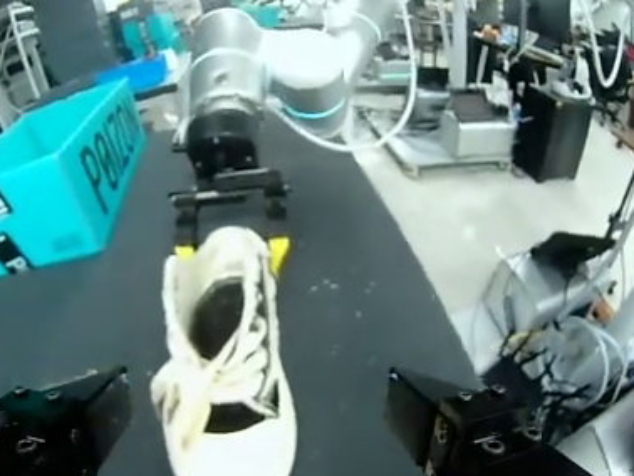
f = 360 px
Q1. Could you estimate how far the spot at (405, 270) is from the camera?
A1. 379 millimetres

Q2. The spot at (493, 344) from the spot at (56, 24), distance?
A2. 2279 millimetres

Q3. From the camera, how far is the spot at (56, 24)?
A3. 1143 millimetres

